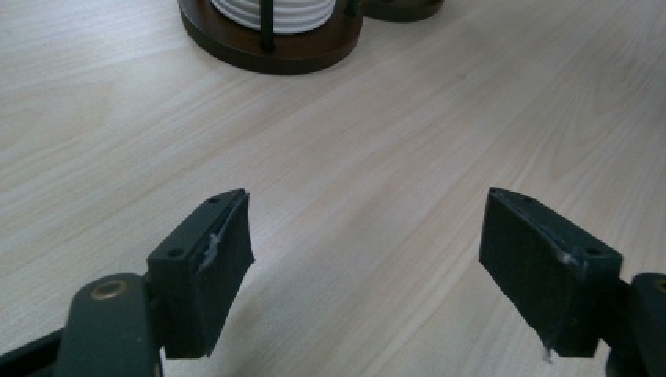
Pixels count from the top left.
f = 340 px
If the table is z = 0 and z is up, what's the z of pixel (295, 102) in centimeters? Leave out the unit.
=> 0.0
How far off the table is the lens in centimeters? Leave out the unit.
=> 12.8
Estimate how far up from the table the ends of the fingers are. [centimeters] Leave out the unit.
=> 3.2
